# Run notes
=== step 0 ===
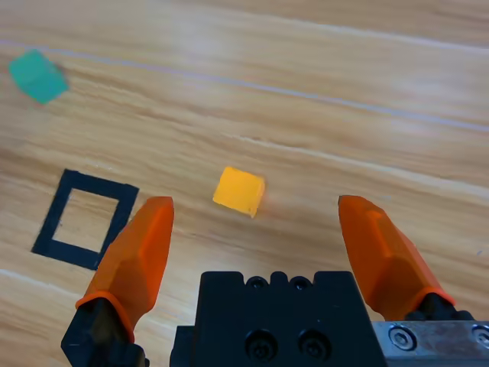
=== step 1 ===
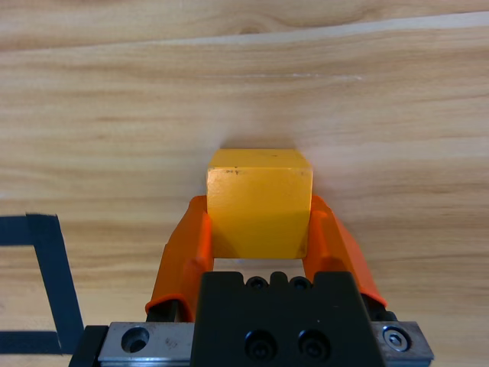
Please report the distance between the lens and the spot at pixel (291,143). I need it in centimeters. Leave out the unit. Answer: 15.0
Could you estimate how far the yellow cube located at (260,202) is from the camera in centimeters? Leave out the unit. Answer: 12.1
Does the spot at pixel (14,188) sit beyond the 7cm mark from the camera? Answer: yes
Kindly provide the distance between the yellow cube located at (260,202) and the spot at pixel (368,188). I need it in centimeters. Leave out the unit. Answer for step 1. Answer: 6.6
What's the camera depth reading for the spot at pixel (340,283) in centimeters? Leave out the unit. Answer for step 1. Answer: 7.9
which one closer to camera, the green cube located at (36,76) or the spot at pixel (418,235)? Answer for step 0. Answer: spot at pixel (418,235)
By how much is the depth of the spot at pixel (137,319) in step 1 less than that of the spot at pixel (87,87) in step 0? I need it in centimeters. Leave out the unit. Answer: 19.8
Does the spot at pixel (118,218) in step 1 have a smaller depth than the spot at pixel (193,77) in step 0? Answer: yes
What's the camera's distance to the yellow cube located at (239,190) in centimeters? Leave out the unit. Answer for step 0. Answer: 29.2
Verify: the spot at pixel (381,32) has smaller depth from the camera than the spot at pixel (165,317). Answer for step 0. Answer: no
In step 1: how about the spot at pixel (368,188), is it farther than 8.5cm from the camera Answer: yes
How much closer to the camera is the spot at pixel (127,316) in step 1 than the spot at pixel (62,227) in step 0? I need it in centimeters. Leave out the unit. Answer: 15.6
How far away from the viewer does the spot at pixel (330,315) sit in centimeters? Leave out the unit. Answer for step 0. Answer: 7.1
